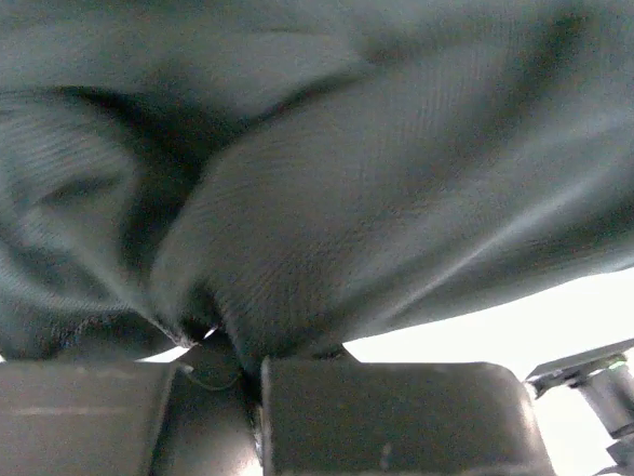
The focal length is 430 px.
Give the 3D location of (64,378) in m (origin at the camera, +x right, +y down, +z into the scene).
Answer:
(-0.020, 0.011, 0.032)

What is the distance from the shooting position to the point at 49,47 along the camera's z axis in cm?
9.3

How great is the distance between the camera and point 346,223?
123 mm

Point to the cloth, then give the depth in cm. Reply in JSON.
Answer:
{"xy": [317, 197], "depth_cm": 12.1}

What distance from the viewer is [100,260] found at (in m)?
0.119

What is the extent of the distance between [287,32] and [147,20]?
3.3 centimetres

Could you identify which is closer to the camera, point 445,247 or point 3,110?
point 3,110

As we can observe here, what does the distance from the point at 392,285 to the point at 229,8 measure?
0.291 feet

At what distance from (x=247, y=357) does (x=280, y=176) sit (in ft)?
0.180

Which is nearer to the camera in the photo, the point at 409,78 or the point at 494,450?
the point at 494,450

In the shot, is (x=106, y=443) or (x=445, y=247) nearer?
(x=106, y=443)

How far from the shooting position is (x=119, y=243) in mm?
119

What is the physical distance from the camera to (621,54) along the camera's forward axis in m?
0.137

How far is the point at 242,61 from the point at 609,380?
483 millimetres

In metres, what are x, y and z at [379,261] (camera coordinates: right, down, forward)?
(0.019, 0.007, 0.128)

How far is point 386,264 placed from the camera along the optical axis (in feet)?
0.427

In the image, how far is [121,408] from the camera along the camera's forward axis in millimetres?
31

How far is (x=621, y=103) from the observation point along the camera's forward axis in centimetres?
14.8
